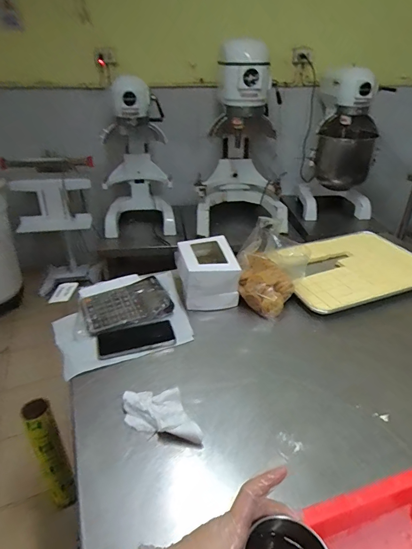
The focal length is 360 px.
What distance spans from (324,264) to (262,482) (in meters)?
0.850

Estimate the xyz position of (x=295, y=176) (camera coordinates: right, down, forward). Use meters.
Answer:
(0.618, -0.679, 2.482)

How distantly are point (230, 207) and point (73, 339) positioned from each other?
1.834 m

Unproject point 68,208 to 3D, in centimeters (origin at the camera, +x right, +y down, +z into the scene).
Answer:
(-84.5, -40.3, 221.2)

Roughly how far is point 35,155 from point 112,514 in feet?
6.432

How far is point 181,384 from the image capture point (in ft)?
2.297

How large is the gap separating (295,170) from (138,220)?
3.636 ft

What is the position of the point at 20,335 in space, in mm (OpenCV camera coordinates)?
(-1071, 354, 2077)

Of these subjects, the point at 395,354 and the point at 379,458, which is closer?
the point at 379,458

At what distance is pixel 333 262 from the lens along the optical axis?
1116 mm

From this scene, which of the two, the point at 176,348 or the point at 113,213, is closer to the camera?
the point at 176,348

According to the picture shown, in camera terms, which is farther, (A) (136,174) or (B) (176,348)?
(A) (136,174)

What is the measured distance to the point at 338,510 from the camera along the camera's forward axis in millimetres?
432

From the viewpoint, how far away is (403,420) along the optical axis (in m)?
0.629

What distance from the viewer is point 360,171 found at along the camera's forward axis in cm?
235.5

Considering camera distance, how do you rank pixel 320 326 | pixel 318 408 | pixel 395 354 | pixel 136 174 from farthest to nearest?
pixel 136 174 → pixel 320 326 → pixel 395 354 → pixel 318 408

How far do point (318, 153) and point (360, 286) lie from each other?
5.283 ft

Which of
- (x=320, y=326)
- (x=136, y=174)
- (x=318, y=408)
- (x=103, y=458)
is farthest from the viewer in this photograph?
(x=136, y=174)

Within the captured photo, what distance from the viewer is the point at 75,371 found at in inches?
28.58

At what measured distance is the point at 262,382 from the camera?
0.703 meters

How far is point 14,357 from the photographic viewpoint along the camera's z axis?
1.972m

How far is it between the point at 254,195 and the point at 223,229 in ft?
1.253

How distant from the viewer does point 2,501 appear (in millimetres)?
1340
